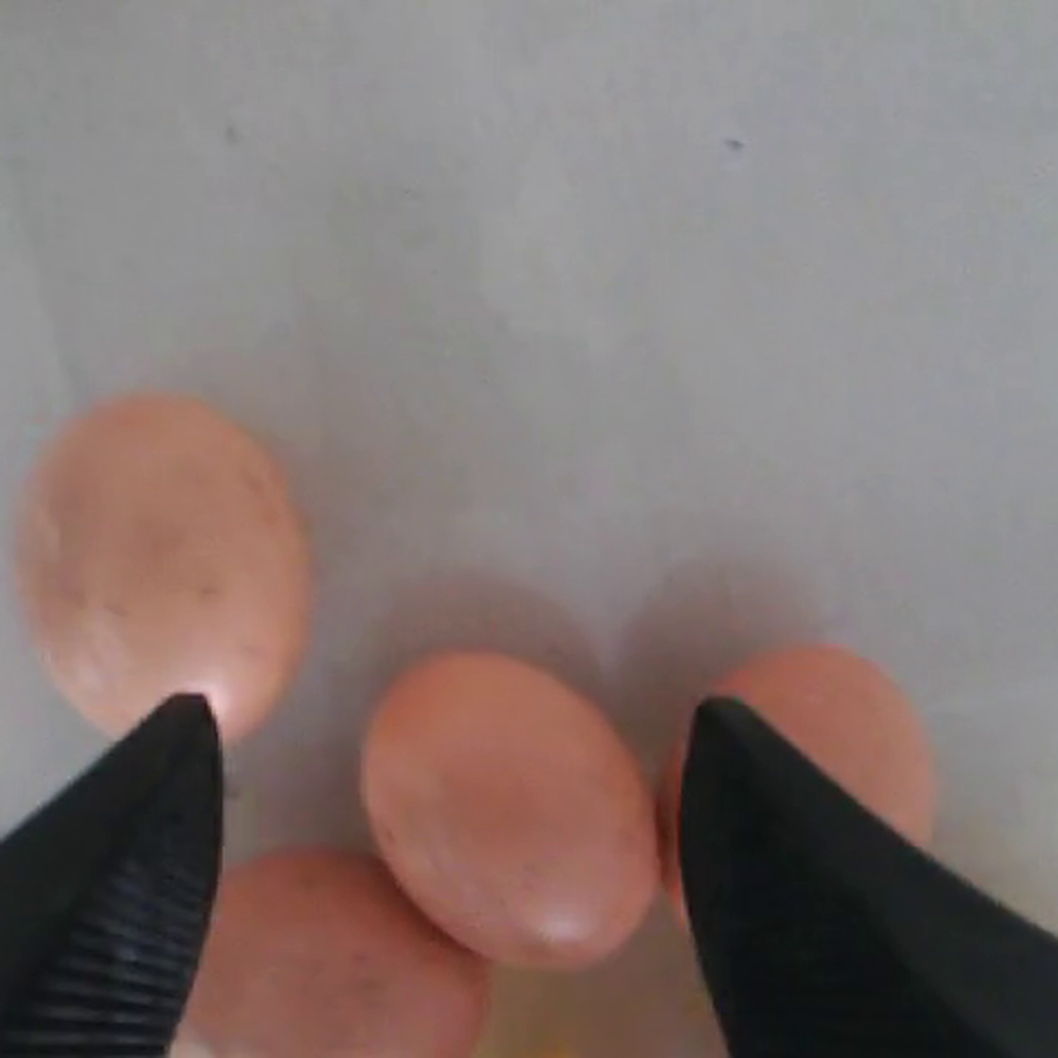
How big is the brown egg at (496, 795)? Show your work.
True size: about 5.5 cm
Endpoints: (390, 689), (631, 931)
Apparent size = sqrt((631 - 390)^2 + (931 - 689)^2) = 342 px
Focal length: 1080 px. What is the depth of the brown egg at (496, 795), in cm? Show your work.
Distance = focal length * true size / apparent size = 1080 * 5.5 / 342 = 17.4 cm
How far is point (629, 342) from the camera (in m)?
0.19
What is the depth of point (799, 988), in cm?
8.8
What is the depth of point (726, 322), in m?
0.19
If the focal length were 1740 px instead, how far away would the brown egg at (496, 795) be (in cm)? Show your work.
Distance = focal length * true size / apparent size = 1740 * 5.5 / 342 = 28.0 cm
